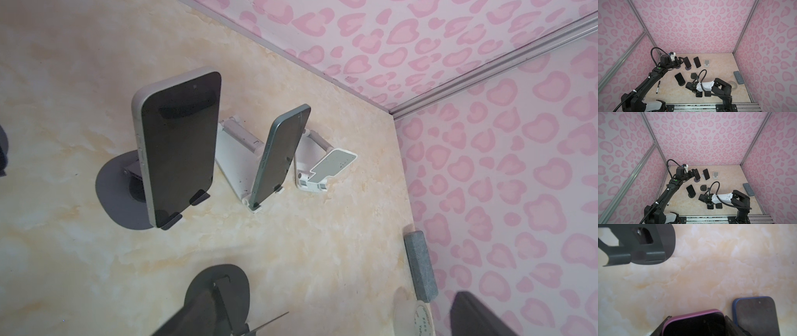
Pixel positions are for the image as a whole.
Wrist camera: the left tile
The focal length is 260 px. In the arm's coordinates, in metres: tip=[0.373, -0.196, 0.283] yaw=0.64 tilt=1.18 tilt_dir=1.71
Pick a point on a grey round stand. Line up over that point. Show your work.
Grey round stand: at (116, 193)
Where the gripper would land: (123, 303)
Error right in the picture ≈ -0.037 m
Error up in the picture ≈ 0.096 m
Picture right, in the arm's axes = (cos(yaw), sin(yaw)) = (cos(0.64), sin(0.64)) = (0.802, 0.597)
Picture up, in the arm's axes = (-sin(yaw), cos(yaw)) = (-0.597, 0.802)
Move = error right × picture right + error up × picture up = -0.037 × (0.802, 0.597) + 0.096 × (-0.597, 0.802) = (-0.087, 0.055) m
Target = tip + move = (0.373, -0.196) + (-0.087, 0.055) = (0.286, -0.141) m
Length of the move = √((-0.087)² + 0.055²) = 0.103 m
Lined up before moving (within 0.02 m)? 0.103 ≥ 0.02, so no
